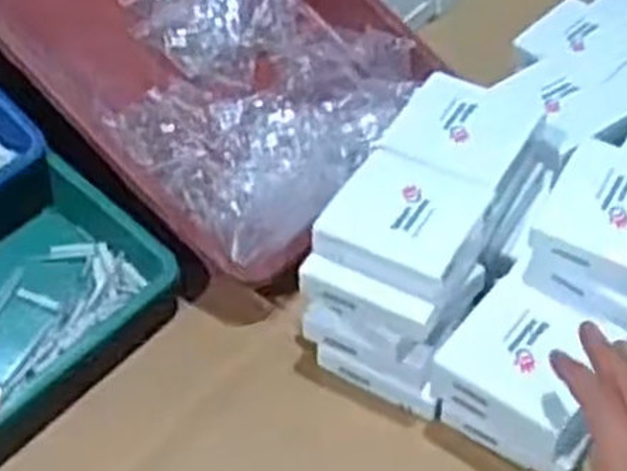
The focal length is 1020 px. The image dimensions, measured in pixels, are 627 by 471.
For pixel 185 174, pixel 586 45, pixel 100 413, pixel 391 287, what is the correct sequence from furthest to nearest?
pixel 586 45, pixel 185 174, pixel 100 413, pixel 391 287

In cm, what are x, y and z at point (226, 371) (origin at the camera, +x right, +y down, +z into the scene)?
(-5.6, 8.8, 67.0)

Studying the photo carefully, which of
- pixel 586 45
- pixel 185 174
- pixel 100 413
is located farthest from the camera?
pixel 586 45

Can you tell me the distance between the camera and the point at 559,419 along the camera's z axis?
0.574m

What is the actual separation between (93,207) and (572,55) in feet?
1.286

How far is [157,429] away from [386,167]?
21.9 centimetres

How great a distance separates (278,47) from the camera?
806mm

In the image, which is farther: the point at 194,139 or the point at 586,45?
the point at 586,45

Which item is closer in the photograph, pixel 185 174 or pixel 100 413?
pixel 100 413

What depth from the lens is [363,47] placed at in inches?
32.07

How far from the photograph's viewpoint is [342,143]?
758mm

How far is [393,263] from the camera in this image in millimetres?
590

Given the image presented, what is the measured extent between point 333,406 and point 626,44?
397mm

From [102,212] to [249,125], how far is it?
0.127 metres

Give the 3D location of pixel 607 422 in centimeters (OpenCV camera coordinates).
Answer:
(14.8, 9.4, 50.9)

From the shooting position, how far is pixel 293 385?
66.0 cm

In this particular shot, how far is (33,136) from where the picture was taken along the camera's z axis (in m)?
0.703

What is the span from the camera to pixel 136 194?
682 millimetres

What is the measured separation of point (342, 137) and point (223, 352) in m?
0.190

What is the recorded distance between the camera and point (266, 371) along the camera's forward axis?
668mm

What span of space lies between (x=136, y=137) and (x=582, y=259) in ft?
1.068

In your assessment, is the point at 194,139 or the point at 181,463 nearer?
the point at 181,463

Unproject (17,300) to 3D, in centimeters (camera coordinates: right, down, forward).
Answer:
(-19.5, 4.3, 68.3)
